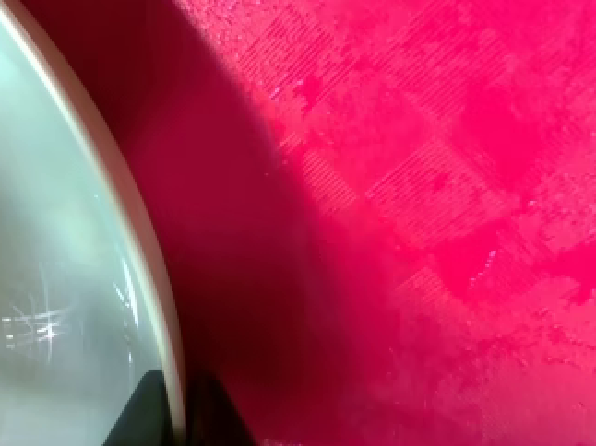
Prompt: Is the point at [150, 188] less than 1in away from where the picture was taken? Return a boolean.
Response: False

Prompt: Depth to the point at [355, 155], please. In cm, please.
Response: About 8.1cm.

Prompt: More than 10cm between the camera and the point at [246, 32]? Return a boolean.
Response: False

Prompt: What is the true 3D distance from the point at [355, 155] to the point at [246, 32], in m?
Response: About 0.022m.

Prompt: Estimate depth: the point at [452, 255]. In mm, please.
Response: About 83mm.

